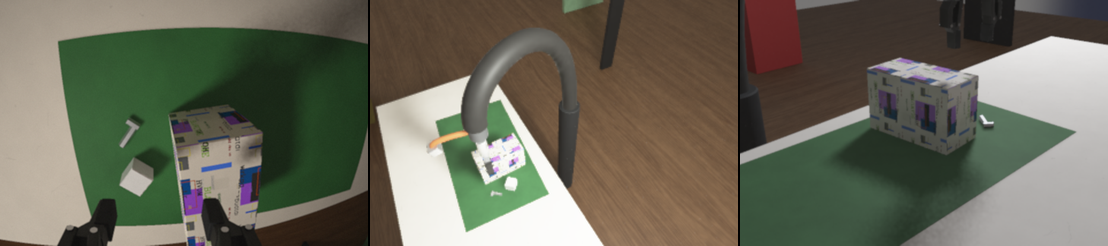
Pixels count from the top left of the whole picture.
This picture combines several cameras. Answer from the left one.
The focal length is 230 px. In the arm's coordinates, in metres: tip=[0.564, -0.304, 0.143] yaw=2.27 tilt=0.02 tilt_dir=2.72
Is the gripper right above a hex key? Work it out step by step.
Hex key: at (130, 132)
Spot straight below the gripper: (157, 136)
Error right in the image ≈ -0.034 m
Error up in the image ≈ 0.010 m
Image right, in the arm's axes = (cos(yaw), sin(yaw)) = (cos(2.27), sin(2.27)) = (-0.644, 0.765)
Image up, in the arm's axes = (-sin(yaw), cos(yaw)) = (-0.765, -0.644)
Move = error right × image right + error up × image up = -0.034 × (-0.644, 0.765) + 0.010 × (-0.765, -0.644) = (0.014, -0.032) m
New position = tip + move = (0.564, -0.304) + (0.014, -0.032) = (0.578, -0.336) m
Length of the move = √(0.014² + (-0.032)²) = 0.035 m
Lined up (within 0.02 m)? 0.035 ≥ 0.02, so no
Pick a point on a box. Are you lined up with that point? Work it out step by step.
Box: at (216, 166)
Spot straight below the gripper: (157, 136)
Error right in the image ≈ 0.049 m
Error up in the image ≈ 0.011 m (as if seen from straight overhead; perspective puts the point's pixel below the landing spot)
Image right, in the arm's axes = (cos(yaw), sin(yaw)) = (cos(2.27), sin(2.27)) = (-0.644, 0.765)
Image up, in the arm's axes = (-sin(yaw), cos(yaw)) = (-0.765, -0.644)
Move = error right × image right + error up × image up = 0.049 × (-0.644, 0.765) + 0.011 × (-0.765, -0.644) = (-0.040, 0.030) m
New position = tip + move = (0.564, -0.304) + (-0.040, 0.030) = (0.524, -0.274) m
Length of the move = √((-0.040)² + 0.030²) = 0.050 m
Lined up (within 0.02 m)? 0.050 ≥ 0.02, so no
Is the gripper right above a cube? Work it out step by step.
Cube: at (137, 177)
Spot straight below the gripper: (157, 136)
Error right in the image ≈ -0.025 m
Error up in the image ≈ -0.040 m
Image right, in the arm's axes = (cos(yaw), sin(yaw)) = (cos(2.27), sin(2.27)) = (-0.644, 0.765)
Image up, in the arm's axes = (-sin(yaw), cos(yaw)) = (-0.765, -0.644)
Move = error right × image right + error up × image up = -0.025 × (-0.644, 0.765) + (-0.040) × (-0.765, -0.644) = (0.047, 0.007) m
New position = tip + move = (0.564, -0.304) + (0.047, 0.007) = (0.611, -0.297) m
Length of the move = √(0.047² + 0.007²) = 0.048 m
Lined up (within 0.02 m)? 0.048 ≥ 0.02, so no
